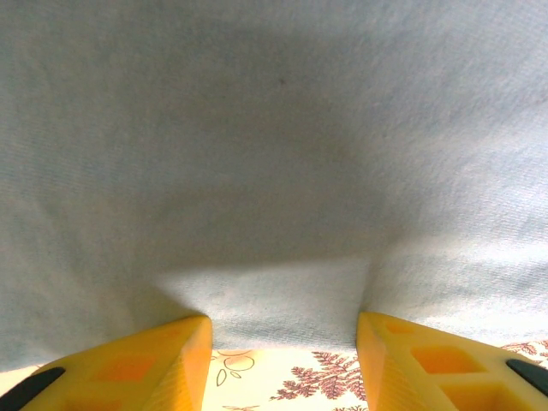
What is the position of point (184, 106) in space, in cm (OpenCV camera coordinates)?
(-1.7, -1.8, 6.1)

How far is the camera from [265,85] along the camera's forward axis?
0.196 feet

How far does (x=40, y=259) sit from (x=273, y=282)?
5.3cm

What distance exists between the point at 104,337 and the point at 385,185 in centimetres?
8.1

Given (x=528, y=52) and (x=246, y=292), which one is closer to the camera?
(x=528, y=52)

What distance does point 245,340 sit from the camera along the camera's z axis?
0.093m

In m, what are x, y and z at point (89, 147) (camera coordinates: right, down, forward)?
(-0.036, -0.011, 0.063)

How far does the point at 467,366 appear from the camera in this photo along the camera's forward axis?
6.6 centimetres

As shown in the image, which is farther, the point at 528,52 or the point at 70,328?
the point at 70,328

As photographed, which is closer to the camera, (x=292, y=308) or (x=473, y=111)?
(x=473, y=111)

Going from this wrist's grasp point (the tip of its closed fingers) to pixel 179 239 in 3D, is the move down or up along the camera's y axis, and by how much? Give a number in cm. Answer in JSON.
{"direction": "up", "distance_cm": 2.7}

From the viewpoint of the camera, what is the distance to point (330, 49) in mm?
57

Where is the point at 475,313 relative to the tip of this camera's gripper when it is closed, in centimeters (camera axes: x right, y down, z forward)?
(5.6, -0.3, 0.2)

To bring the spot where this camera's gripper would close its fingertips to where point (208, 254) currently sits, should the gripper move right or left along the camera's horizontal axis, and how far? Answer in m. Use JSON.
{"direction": "left", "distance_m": 0.018}

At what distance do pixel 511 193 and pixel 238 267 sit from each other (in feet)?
0.220

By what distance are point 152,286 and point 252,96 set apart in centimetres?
5.1

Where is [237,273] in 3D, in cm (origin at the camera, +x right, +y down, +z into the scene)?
(-1.0, 1.6, 8.1)

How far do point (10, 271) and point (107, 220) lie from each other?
0.086 feet

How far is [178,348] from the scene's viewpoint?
7.0 centimetres

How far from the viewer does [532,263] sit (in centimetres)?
8.9

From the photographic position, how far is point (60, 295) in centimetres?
7.9

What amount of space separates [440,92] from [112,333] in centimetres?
9.6

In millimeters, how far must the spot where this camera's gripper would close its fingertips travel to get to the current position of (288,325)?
2

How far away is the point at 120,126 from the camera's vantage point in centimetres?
6.2

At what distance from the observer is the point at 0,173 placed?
0.205 feet
